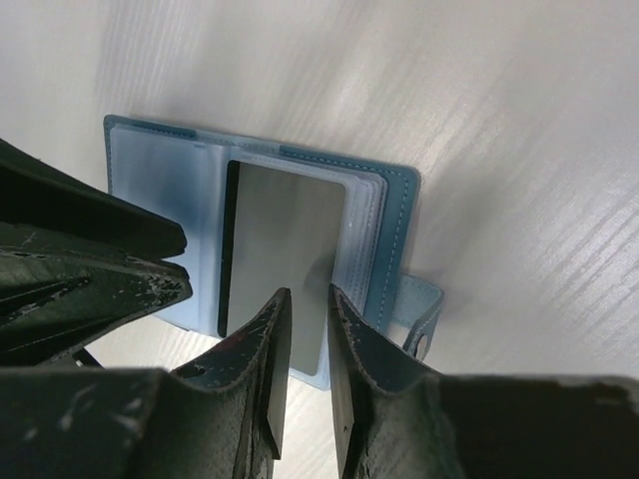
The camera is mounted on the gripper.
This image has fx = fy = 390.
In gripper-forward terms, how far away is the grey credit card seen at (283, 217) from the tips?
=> About 3.0 centimetres
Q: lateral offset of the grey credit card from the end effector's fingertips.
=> Left by 1.1 centimetres
